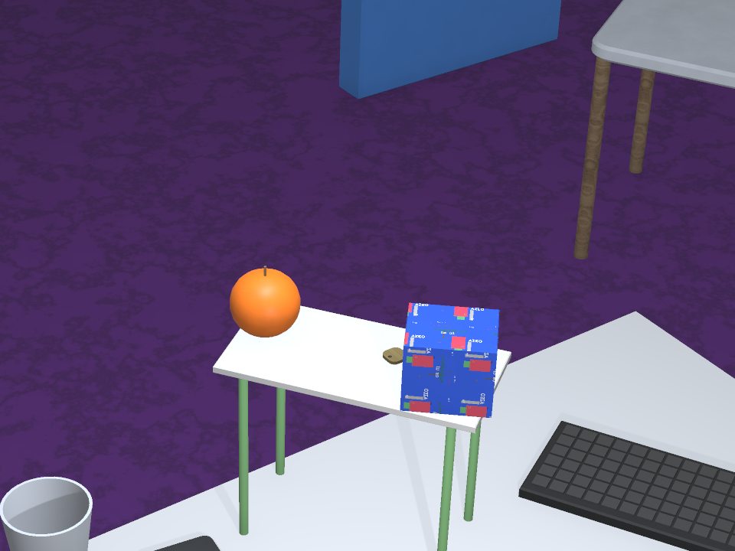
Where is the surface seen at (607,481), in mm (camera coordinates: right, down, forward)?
(250, 214, 1848)

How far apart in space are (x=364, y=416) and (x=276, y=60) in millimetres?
1373

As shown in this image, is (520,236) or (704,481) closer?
(704,481)

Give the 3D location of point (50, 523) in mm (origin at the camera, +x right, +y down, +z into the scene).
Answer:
(-306, 239, 1717)

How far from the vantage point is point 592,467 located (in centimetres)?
186.7

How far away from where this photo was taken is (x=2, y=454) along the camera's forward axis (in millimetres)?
2913

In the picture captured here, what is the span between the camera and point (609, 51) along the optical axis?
10.576 feet

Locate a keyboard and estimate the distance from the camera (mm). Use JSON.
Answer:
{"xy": [635, 489], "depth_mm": 1839}

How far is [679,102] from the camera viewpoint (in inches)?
159.68

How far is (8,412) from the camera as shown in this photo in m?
3.01

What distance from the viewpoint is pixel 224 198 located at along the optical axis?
11.899ft

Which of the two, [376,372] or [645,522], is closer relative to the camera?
[376,372]

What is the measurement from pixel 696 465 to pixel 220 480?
1166 millimetres

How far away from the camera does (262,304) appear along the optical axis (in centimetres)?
167.4

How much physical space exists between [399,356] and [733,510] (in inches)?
15.89

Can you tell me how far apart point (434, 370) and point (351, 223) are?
1.98m

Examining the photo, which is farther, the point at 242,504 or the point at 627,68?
the point at 627,68

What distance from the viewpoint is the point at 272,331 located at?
1.69m
